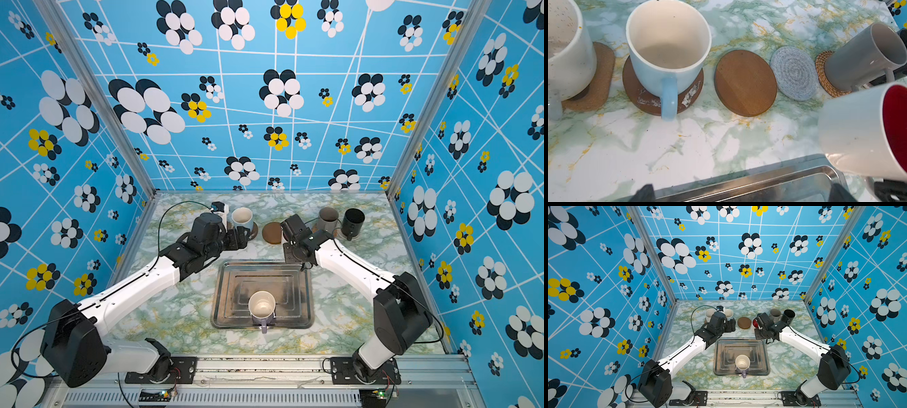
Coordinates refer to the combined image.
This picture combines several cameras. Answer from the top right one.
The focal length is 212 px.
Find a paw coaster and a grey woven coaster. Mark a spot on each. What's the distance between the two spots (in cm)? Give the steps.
Paw coaster: at (598, 80), depth ≈ 27.4 cm
Grey woven coaster: at (793, 72), depth ≈ 40.2 cm
Difference across the image ≈ 28.3 cm
Depth difference = 40.2 − 27.4 = 12.8 cm
Straight-line distance = √(difference across the image² + depth difference²) = √(28.3² + 12.8²) = 31.1 cm
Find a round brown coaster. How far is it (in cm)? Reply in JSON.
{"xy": [638, 94], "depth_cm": 28.0}
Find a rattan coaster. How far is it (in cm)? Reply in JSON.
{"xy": [821, 75], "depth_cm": 42.6}
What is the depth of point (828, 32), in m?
0.50
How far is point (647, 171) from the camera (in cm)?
25.7
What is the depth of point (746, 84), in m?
0.35
